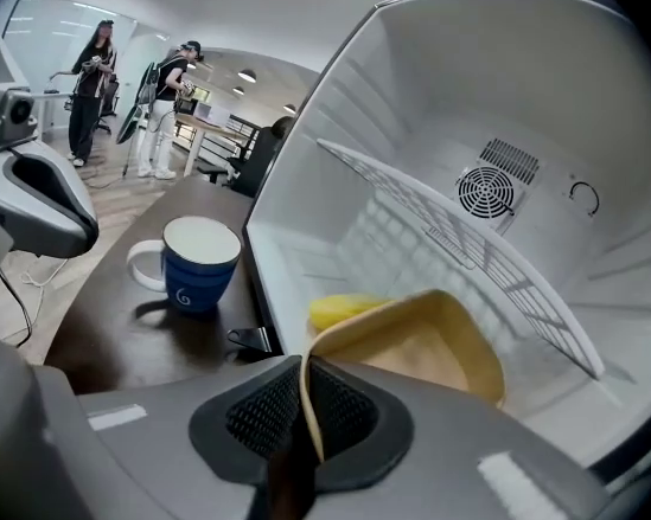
> Is the tan container located at (426, 344) nearer than 20 centimeters to the camera or not?
yes
> Depth order question: does the yellow fruit located at (345, 310) come after pixel (302, 162) going away from the camera?
no
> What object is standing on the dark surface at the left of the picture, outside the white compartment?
It is a blue mug with a white handle.
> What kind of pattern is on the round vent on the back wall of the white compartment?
The round vent has a pattern of slots arranged in concentric rings.
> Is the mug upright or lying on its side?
The mug is standing upright.
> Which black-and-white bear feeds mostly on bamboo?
The giant panda
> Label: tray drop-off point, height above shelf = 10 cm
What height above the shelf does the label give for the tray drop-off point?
The label gives a height of 10 cm above the shelf.
> How long would a straight line from the yellow fruit located at (345, 310) to the blue mug located at (198, 265) be? Report lengths in cm.
approx. 14.7 centimeters
